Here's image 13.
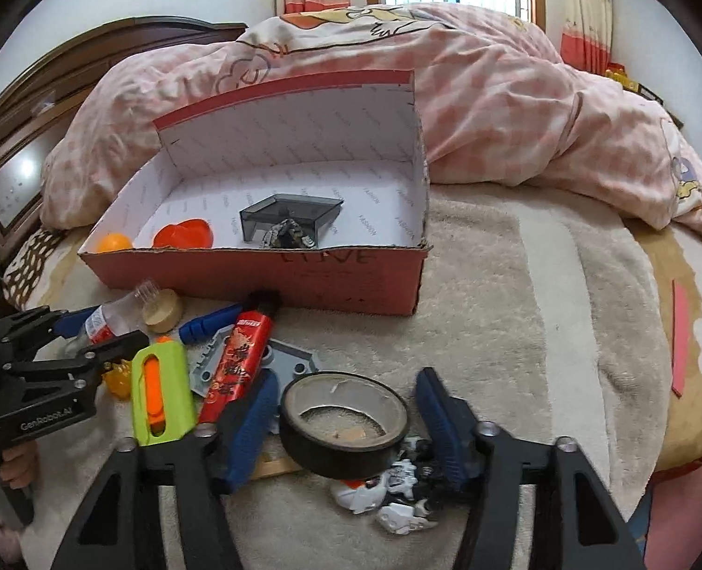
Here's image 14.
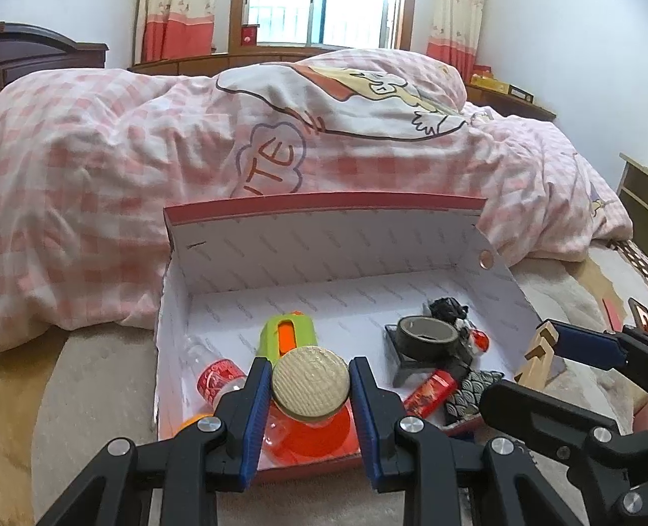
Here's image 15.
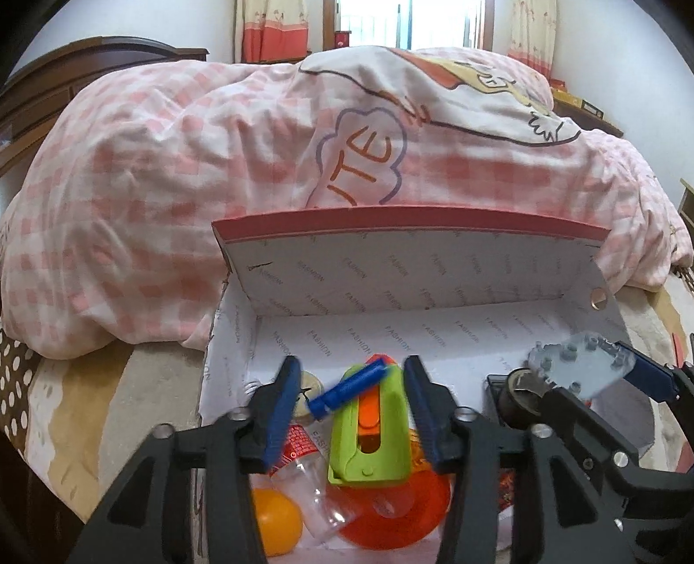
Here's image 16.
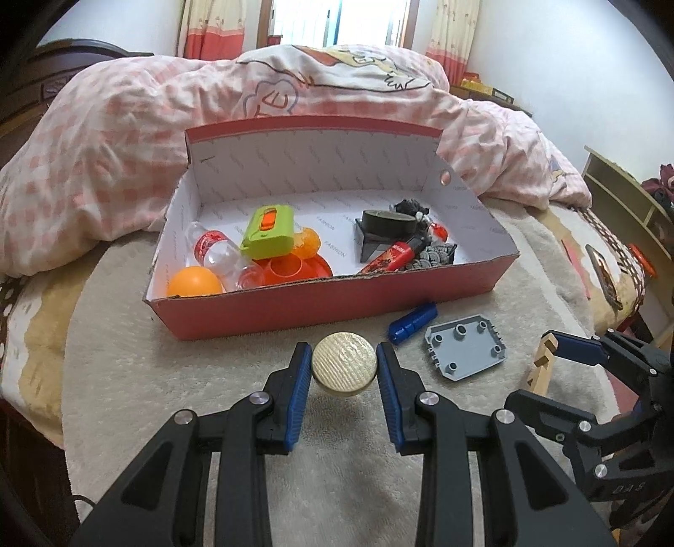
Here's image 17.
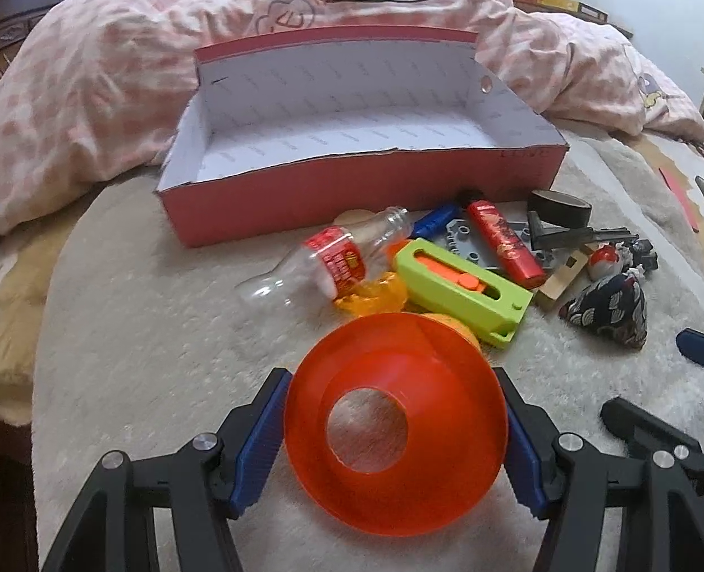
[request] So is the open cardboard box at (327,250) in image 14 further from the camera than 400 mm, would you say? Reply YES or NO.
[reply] NO
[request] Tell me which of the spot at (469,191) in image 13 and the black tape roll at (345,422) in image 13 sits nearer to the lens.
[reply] Comparing the spot at (469,191) in image 13 and the black tape roll at (345,422) in image 13, the smaller distance from the camera belongs to the black tape roll at (345,422) in image 13.
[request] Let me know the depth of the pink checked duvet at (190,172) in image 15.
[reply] From where the picture was taken, the pink checked duvet at (190,172) in image 15 is about 144 mm away.
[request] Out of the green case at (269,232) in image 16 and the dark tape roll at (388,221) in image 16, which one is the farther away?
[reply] In terms of distance to the camera, between the green case at (269,232) in image 16 and the dark tape roll at (388,221) in image 16 the larger belongs to the dark tape roll.
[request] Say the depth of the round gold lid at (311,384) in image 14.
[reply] Looking through the camera, the round gold lid at (311,384) in image 14 is about 108 mm away.
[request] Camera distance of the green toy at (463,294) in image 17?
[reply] The distance from the camera to the green toy at (463,294) in image 17 is 151 mm.
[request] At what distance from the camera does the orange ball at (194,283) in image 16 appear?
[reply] In camera coordinates, the orange ball at (194,283) in image 16 has a depth of 143 mm.
